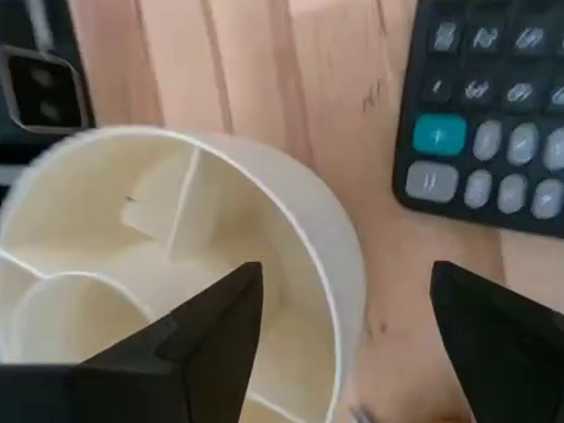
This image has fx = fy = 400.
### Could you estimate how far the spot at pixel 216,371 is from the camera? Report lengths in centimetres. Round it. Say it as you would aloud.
seven centimetres

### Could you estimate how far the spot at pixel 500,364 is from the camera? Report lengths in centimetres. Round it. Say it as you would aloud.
seven centimetres

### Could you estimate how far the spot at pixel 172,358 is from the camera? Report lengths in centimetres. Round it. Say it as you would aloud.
six centimetres

